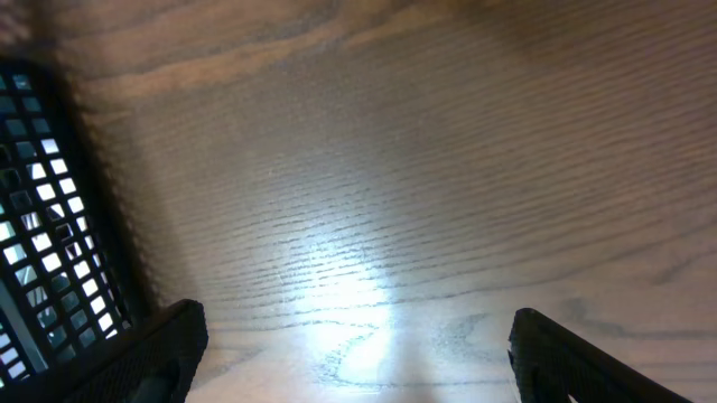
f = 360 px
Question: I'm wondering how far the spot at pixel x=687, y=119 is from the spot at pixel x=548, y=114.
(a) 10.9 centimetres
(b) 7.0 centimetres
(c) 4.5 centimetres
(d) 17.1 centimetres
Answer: (b) 7.0 centimetres

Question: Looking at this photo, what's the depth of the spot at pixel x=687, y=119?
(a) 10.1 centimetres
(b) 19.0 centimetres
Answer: (b) 19.0 centimetres

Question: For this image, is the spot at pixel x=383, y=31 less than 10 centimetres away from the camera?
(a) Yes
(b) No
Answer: (b) No

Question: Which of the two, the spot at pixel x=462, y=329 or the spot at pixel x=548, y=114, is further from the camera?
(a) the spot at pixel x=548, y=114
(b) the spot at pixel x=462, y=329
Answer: (b) the spot at pixel x=462, y=329

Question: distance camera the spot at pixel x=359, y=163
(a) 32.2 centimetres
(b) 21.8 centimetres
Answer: (b) 21.8 centimetres

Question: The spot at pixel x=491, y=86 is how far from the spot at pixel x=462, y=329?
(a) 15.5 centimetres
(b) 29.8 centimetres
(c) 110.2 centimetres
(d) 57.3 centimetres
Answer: (a) 15.5 centimetres

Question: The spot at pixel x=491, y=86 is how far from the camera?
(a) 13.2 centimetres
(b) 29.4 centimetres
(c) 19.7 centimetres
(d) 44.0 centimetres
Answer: (c) 19.7 centimetres

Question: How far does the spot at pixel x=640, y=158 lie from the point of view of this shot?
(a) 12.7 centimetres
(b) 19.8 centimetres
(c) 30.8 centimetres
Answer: (b) 19.8 centimetres

